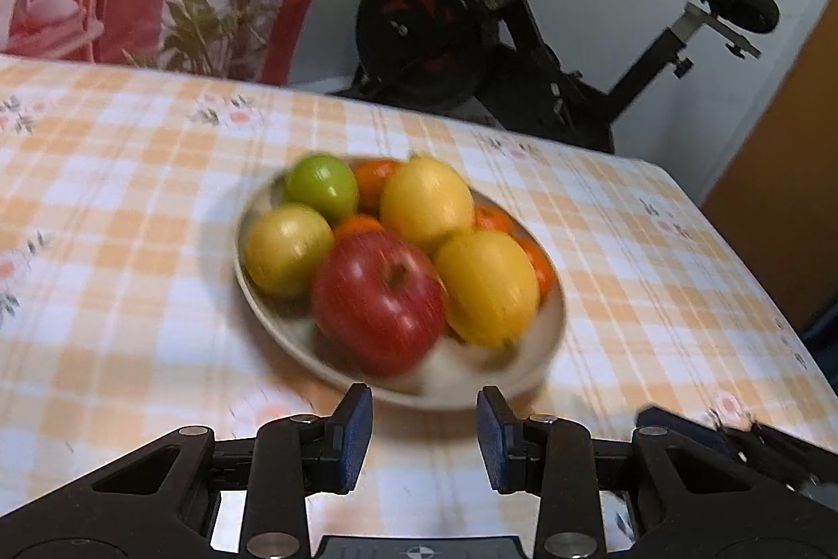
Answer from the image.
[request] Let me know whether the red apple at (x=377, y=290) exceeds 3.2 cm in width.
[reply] yes
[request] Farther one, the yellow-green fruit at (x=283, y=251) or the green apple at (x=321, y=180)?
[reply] My answer is the green apple.
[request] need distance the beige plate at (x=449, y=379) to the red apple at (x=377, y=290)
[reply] It's about 7.4 cm.
